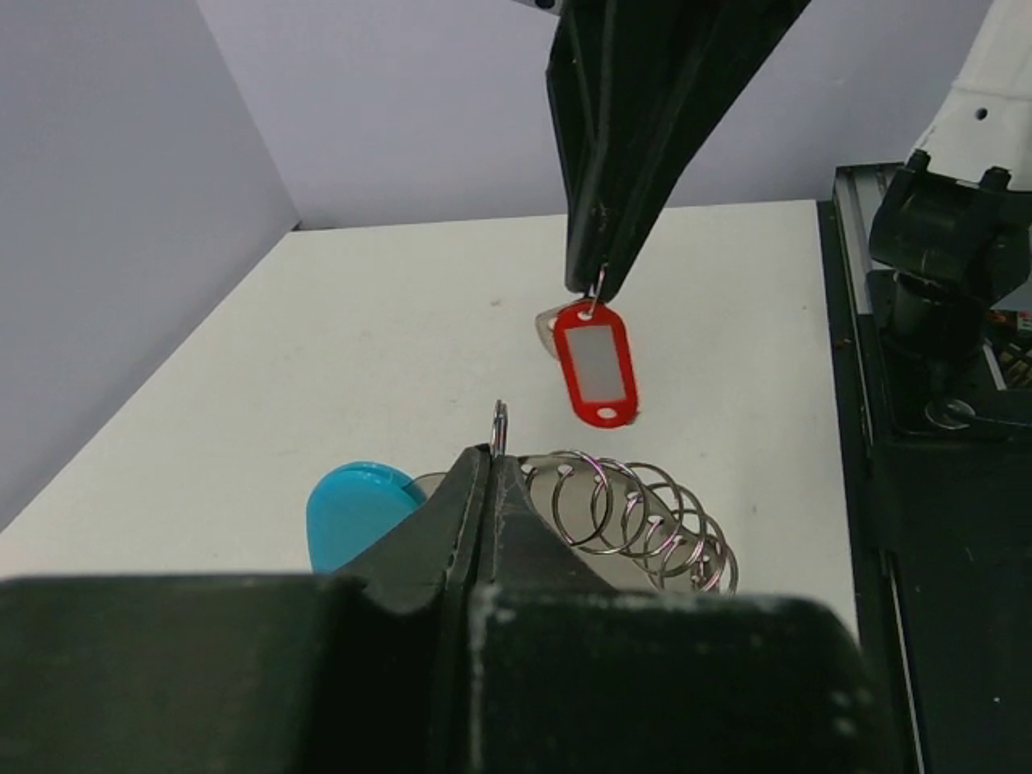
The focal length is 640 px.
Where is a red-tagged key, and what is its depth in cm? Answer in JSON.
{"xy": [592, 347], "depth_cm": 18.4}
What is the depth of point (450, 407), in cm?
56.9
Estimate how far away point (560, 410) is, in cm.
53.5
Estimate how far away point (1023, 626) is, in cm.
33.8
